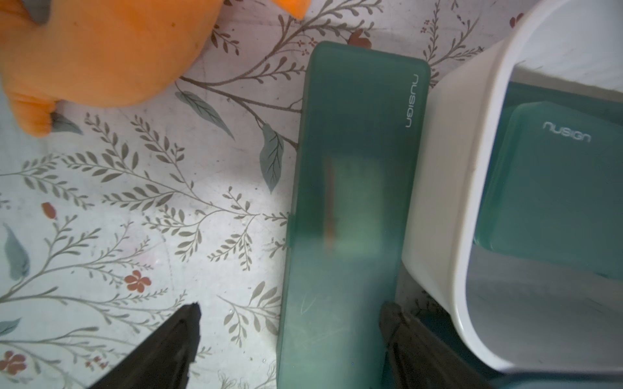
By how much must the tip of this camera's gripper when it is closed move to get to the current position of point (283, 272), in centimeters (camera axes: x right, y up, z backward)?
(-0.9, -0.1, -5.4)

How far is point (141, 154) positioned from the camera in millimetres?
132

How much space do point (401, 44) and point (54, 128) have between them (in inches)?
8.45

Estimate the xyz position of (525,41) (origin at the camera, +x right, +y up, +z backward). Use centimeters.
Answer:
(8.5, 5.2, -8.0)

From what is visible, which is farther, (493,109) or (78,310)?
(78,310)

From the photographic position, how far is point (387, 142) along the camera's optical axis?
0.413 ft

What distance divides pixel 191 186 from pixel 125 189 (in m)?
0.04

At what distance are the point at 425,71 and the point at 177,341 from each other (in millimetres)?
167

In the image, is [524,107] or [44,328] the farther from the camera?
[44,328]

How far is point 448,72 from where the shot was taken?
5.71 inches

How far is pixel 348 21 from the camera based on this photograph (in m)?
0.13

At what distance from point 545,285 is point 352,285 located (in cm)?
15.8

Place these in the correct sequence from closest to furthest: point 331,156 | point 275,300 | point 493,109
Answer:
point 493,109 < point 331,156 < point 275,300

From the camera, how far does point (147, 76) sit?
0.331ft

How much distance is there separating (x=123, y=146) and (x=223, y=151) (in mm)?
58

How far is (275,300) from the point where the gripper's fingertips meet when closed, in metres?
0.06

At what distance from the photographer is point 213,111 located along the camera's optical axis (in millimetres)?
133

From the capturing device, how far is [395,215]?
0.13 m

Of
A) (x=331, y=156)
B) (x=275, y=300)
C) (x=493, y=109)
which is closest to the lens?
(x=493, y=109)

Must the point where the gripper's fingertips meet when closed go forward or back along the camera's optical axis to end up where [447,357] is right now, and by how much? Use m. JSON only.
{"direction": "back", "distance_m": 0.034}

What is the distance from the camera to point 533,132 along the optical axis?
97 mm

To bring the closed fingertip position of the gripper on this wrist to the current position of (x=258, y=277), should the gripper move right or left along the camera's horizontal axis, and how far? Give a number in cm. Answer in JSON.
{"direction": "left", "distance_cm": 2.6}

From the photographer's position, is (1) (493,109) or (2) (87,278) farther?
(2) (87,278)

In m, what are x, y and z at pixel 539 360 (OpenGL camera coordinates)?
(0.116, -0.075, -0.104)

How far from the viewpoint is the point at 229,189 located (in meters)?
0.14

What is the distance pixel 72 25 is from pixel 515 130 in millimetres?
191

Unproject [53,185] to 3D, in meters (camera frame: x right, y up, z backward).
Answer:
(-0.144, 0.004, -0.129)
